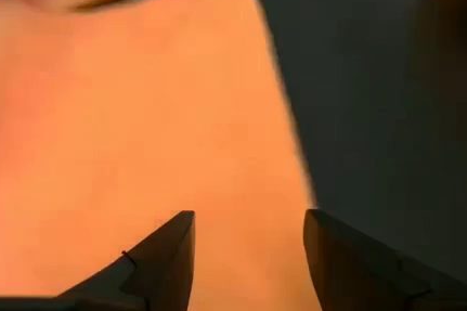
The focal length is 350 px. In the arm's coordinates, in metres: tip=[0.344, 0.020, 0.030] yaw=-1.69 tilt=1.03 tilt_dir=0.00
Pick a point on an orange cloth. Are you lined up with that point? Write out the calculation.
Orange cloth: pixel (113, 122)
Going straight down, the gripper lands at: (258, 270)
Gap right in the image ≈ -0.076 m
Gap up in the image ≈ 0.089 m
Image right, in the arm's axes = (cos(yaw), sin(yaw)) = (cos(-1.69), sin(-1.69)) = (-0.119, -0.993)
Image up, in the arm's axes = (-sin(yaw), cos(yaw)) = (0.993, -0.119)
Move = gap right × image right + gap up × image up = -0.076 × (-0.119, -0.993) + 0.089 × (0.993, -0.119) = (0.097, 0.065) m
New position = tip + move = (0.344, 0.020) + (0.097, 0.065) = (0.441, 0.085) m
Length of the move = √(0.097² + 0.065²) = 0.117 m
Lined up (within 0.02 m)? 0.117 ≥ 0.02, so no
